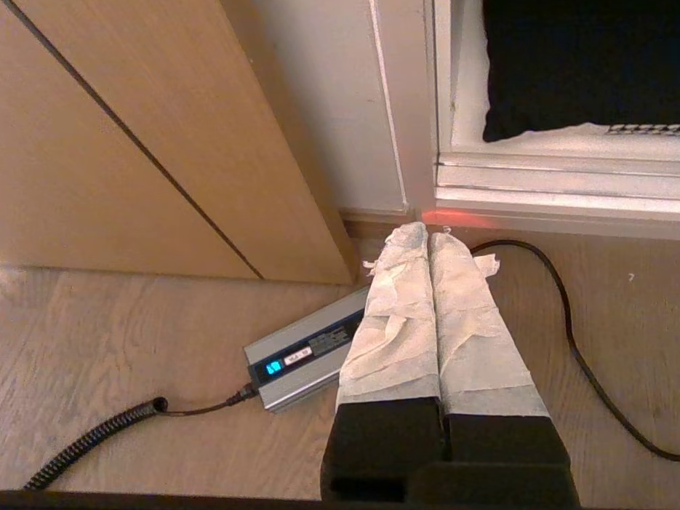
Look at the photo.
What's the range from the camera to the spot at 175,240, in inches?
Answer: 28.7
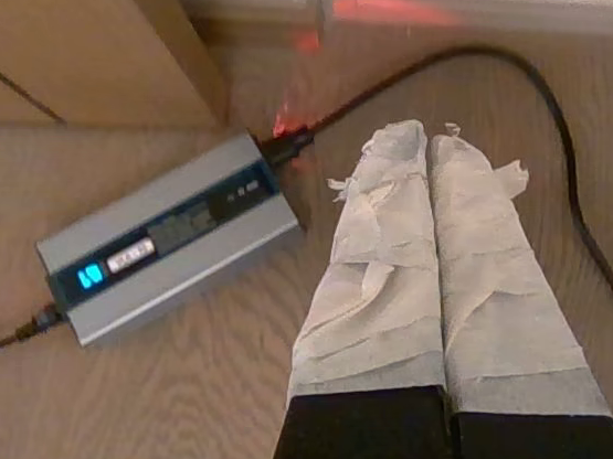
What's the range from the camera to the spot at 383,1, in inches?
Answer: 28.2
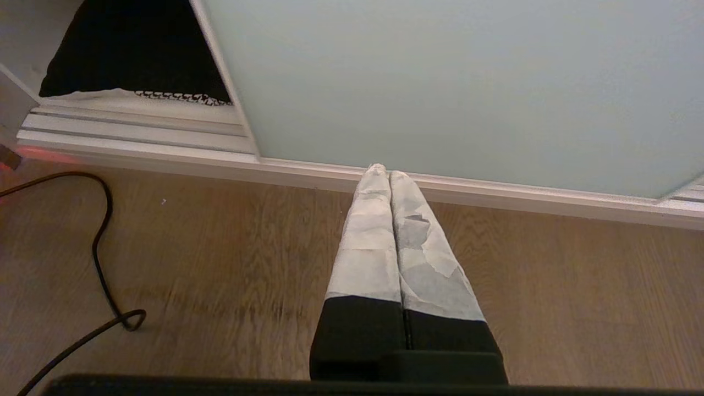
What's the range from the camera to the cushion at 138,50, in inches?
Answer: 29.9
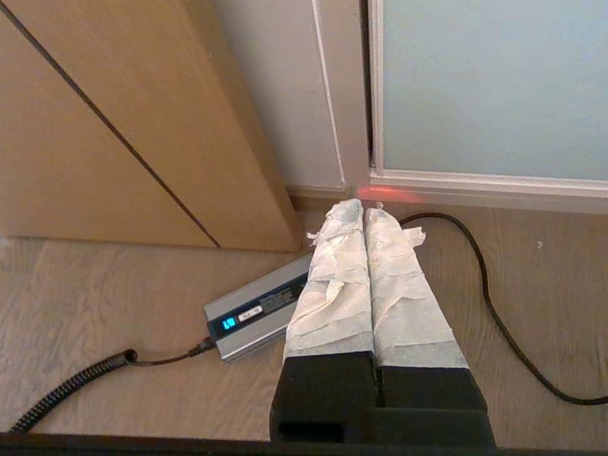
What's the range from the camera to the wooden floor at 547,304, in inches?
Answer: 28.1
